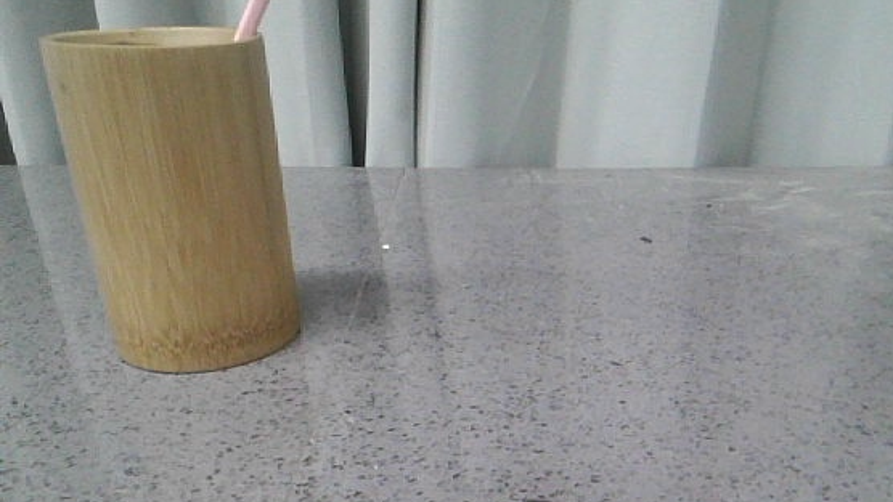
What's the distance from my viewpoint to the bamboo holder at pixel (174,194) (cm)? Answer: 29.6 centimetres
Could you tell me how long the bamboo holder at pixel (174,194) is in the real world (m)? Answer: 0.148 metres
